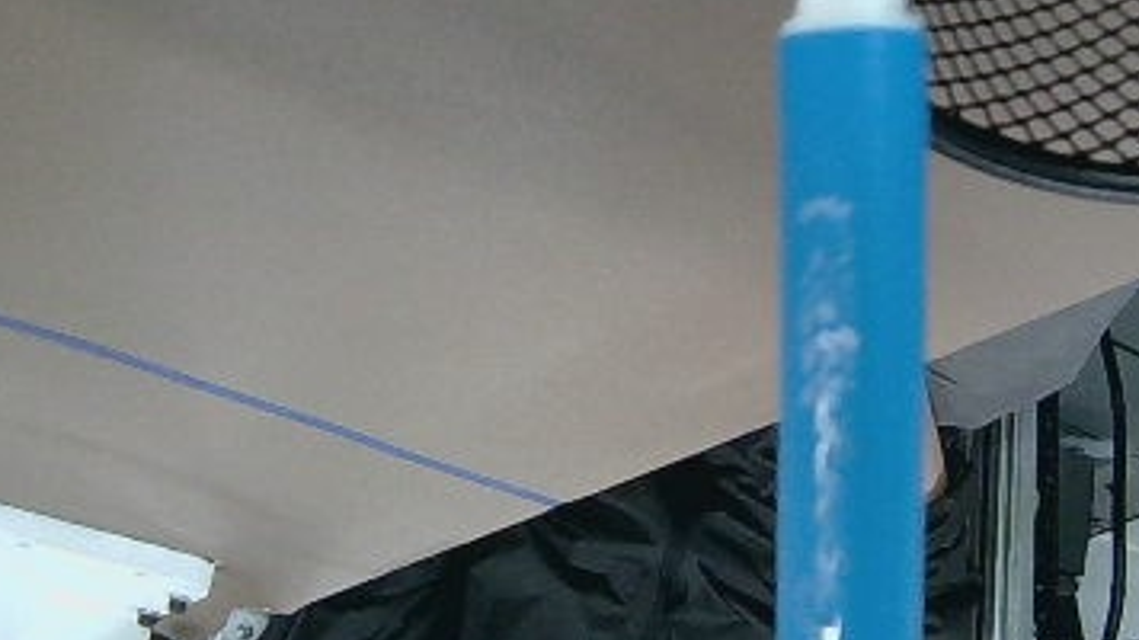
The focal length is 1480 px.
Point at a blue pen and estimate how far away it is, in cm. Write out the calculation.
Location: (846, 513)
Edge pixels: (777, 530), (921, 533)
Apparent span = sqrt((921 - 777)^2 + (533 - 530)^2) = 144 px
Actual span: about 1.3 cm
Depth = focal length * actual span / apparent span = 1480 * 1.3 / 144 = 13.4 cm
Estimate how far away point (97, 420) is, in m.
0.618
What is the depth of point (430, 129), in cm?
38.2
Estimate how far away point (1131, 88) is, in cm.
19.5
